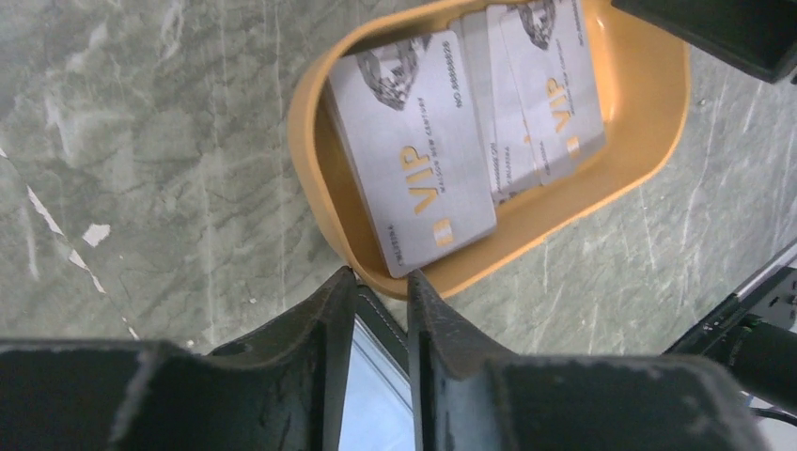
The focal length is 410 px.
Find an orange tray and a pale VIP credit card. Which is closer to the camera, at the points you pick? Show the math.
Orange tray: pixel (640, 55), depth ~ 20.4 cm
Pale VIP credit card: pixel (405, 121), depth ~ 15.5 cm
Comparison: 15.5 < 20.4
Closer: pale VIP credit card
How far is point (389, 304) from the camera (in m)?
0.199
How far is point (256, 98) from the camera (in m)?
0.154
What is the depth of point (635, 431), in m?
0.030
